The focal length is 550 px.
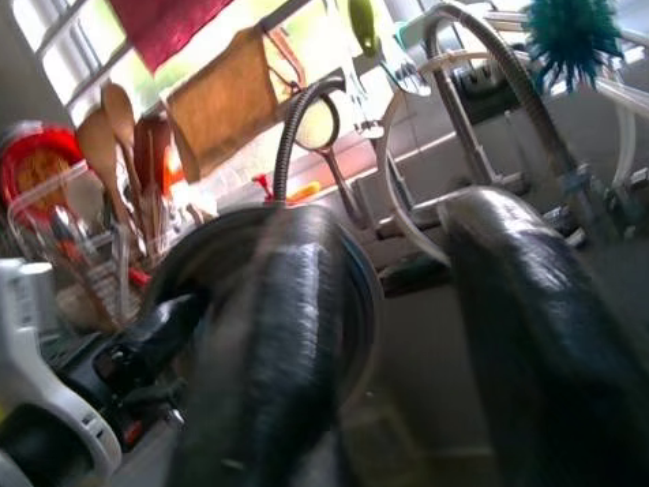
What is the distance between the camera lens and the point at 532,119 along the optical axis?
35.1 cm

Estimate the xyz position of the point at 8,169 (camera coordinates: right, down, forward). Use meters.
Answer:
(-0.416, -0.097, 0.717)

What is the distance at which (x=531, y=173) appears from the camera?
543 mm

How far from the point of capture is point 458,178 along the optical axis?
625 millimetres

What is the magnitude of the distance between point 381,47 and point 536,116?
23.8 cm

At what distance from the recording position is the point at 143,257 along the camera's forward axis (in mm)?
705

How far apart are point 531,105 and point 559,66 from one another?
0.036 metres

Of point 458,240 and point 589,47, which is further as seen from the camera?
point 589,47

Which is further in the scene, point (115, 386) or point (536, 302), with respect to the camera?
point (115, 386)

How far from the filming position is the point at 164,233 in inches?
28.22

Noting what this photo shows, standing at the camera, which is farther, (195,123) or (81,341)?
(195,123)

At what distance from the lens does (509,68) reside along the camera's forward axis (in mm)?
363

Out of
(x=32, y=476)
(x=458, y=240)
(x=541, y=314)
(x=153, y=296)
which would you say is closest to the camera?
(x=541, y=314)

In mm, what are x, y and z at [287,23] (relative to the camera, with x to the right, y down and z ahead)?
(-45, -263, 645)

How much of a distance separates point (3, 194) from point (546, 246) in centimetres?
78.9

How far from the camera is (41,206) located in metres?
0.708

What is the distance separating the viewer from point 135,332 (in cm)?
30.9

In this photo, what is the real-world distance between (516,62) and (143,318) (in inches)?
11.37

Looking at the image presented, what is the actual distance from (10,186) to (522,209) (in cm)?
77.2

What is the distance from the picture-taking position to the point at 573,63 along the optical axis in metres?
0.353

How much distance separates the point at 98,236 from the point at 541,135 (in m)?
0.568

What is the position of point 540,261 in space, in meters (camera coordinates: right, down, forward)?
(0.028, 0.002, 0.070)

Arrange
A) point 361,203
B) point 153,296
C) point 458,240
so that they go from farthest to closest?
1. point 361,203
2. point 153,296
3. point 458,240
